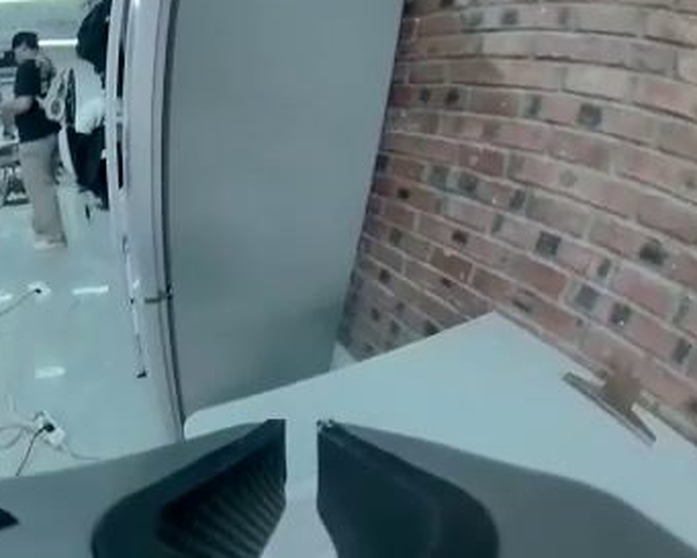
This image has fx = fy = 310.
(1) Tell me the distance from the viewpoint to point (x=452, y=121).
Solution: The depth is 0.628 m.
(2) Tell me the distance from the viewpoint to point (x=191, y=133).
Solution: The depth is 0.440 m.
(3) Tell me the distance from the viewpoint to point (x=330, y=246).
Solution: The depth is 0.765 m.
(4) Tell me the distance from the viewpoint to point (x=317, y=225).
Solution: The depth is 0.710 m.
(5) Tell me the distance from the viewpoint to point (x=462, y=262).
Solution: The depth is 0.672 m.
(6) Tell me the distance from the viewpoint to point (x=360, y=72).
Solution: The depth is 0.595 m.
